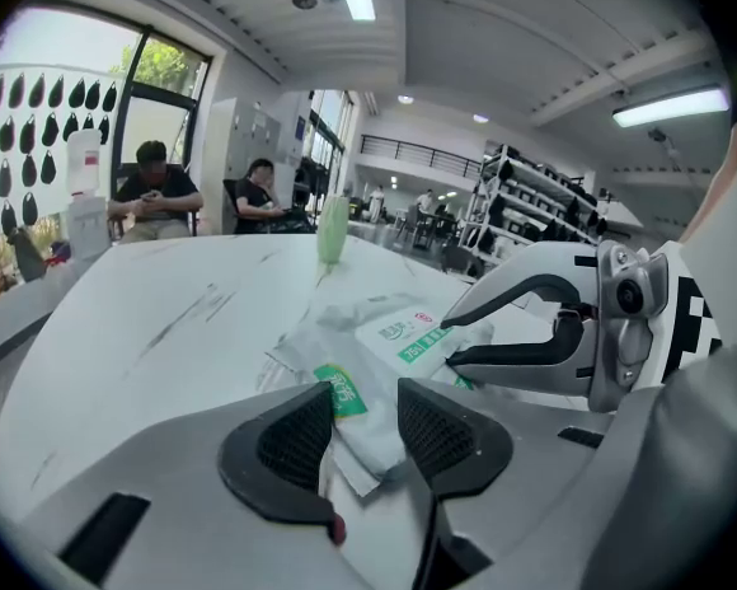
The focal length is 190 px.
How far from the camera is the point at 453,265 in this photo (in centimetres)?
217.7

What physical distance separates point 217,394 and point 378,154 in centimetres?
627.9

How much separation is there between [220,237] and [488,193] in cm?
272.5

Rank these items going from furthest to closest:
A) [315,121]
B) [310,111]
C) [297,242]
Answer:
[315,121] → [310,111] → [297,242]

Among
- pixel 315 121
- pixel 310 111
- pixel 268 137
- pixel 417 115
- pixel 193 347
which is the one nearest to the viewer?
pixel 193 347

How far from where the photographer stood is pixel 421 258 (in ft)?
10.202

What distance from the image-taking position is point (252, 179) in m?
1.509

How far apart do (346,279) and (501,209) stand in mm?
2473

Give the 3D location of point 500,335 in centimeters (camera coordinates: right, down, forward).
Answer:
(19.4, 6.0, 25.1)

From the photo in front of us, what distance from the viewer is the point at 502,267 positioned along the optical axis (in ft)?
0.358

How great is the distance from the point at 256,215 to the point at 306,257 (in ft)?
4.958

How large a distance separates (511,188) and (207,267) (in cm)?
288.1

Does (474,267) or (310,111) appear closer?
(474,267)

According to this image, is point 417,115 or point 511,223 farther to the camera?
point 417,115

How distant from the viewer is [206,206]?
1625 millimetres

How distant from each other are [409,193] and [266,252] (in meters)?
5.714

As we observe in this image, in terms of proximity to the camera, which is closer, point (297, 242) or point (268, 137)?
point (297, 242)

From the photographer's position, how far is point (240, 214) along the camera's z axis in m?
1.400

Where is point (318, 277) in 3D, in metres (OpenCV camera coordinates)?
(-0.081, -0.027, 0.299)

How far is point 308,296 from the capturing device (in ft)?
0.785

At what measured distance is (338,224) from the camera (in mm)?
332

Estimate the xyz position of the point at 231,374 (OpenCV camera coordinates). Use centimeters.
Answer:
(-9.7, 5.8, 11.3)

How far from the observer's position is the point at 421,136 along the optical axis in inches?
174.79
